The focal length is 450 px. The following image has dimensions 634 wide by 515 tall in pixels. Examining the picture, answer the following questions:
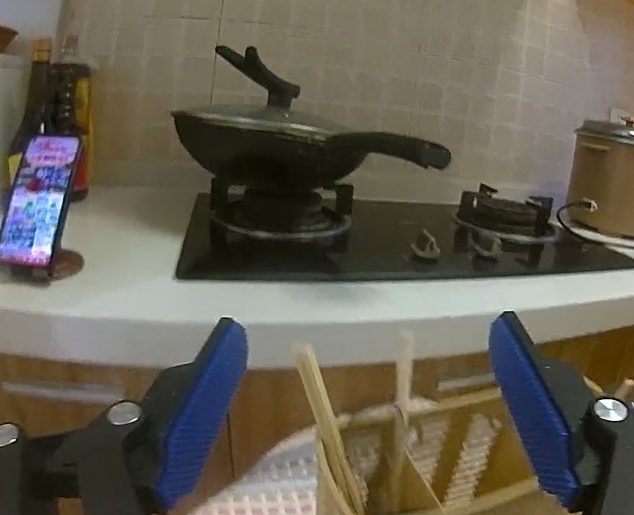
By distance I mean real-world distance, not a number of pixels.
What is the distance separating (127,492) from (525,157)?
1.20 m

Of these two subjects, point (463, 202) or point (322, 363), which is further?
point (463, 202)

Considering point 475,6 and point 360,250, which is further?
point 475,6

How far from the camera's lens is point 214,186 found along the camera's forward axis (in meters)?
0.68

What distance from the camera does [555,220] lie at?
0.93m

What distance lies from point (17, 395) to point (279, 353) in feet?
0.98

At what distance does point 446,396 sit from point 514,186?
2.593ft

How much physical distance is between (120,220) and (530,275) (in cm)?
60.7

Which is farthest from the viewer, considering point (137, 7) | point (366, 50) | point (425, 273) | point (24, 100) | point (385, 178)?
point (385, 178)

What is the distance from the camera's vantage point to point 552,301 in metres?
0.48

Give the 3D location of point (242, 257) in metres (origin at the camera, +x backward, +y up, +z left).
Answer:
(-0.536, -0.001, 0.091)

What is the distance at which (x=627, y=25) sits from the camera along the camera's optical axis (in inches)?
38.72

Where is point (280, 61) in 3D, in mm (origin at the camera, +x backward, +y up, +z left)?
(-874, 412, 85)

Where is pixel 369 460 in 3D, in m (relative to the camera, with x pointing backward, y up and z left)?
(-0.232, -0.115, -0.027)

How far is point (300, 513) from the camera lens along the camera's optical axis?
316 mm

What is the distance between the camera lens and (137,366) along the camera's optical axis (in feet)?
1.29

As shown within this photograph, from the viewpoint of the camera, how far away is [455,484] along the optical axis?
0.903ft

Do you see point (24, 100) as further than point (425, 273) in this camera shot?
Yes

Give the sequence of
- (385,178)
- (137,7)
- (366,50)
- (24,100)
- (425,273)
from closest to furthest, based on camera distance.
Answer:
(425,273) < (24,100) < (137,7) < (366,50) < (385,178)

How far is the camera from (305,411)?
0.45 meters

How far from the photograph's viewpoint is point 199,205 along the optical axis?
755mm

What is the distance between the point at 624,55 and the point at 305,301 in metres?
1.28

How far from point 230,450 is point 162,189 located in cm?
58.7
